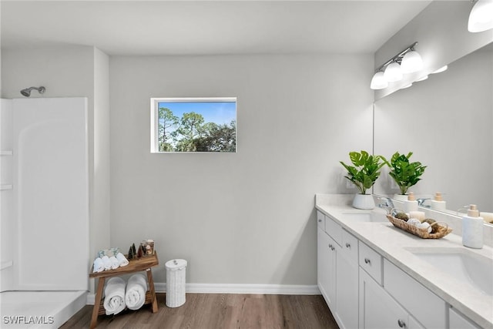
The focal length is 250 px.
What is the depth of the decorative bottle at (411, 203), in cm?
182.6
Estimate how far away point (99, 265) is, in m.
2.103
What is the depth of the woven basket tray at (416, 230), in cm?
140.4
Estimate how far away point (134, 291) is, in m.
2.152
